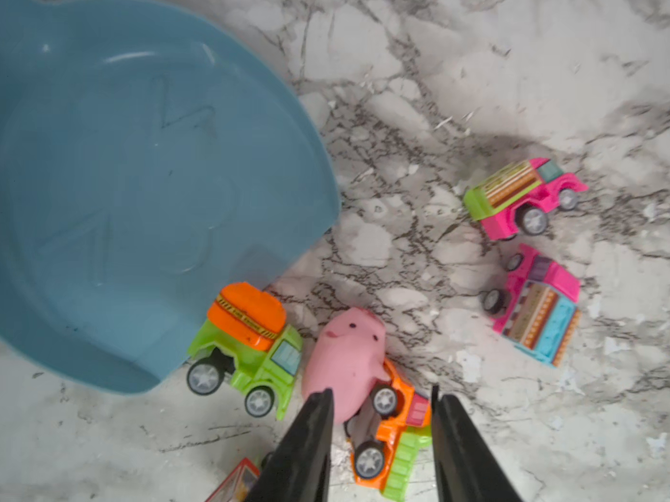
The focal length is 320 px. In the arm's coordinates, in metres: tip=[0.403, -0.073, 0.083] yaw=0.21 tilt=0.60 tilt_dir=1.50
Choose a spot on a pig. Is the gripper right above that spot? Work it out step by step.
Pig: pixel (344, 368)
Where the gripper would land: (360, 360)
Error right in the picture ~ -0.007 m
Error up in the picture ~ -0.003 m
Picture right, in the arm's axes = (cos(yaw), sin(yaw)) = (cos(0.21), sin(0.21)) = (0.978, 0.208)
Picture up, in the arm's axes = (-sin(yaw), cos(yaw)) = (-0.208, 0.978)
Move = error right * picture right + error up * picture up = -0.007 * (0.978, 0.208) + (-0.003) * (-0.208, 0.978) = (-0.006, -0.004) m
Goal = tip + move = (0.403, -0.073) + (-0.006, -0.004) = (0.397, -0.077) m
Distance to move = sqrt((-0.006)**2 + (-0.004)**2) = 0.007 m
Lined up (within 0.02 m)? 0.007 < 0.02, so yes
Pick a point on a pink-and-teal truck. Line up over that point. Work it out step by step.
Pink-and-teal truck: pixel (511, 202)
Where the gripper would land: (360, 360)
Error right in the picture ~ 0.071 m
Error up in the picture ~ 0.066 m
Picture right, in the arm's axes = (cos(yaw), sin(yaw)) = (cos(0.21), sin(0.21)) = (0.978, 0.208)
Picture up, in the arm's axes = (-sin(yaw), cos(yaw)) = (-0.208, 0.978)
Move = error right * picture right + error up * picture up = 0.071 * (0.978, 0.208) + 0.066 * (-0.208, 0.978) = (0.056, 0.079) m
Goal = tip + move = (0.403, -0.073) + (0.056, 0.079) = (0.459, 0.006) m
Distance to move = sqrt(0.056**2 + 0.079**2) = 0.097 m
Lined up before moving (within 0.02 m)? 0.097 >= 0.02, so no
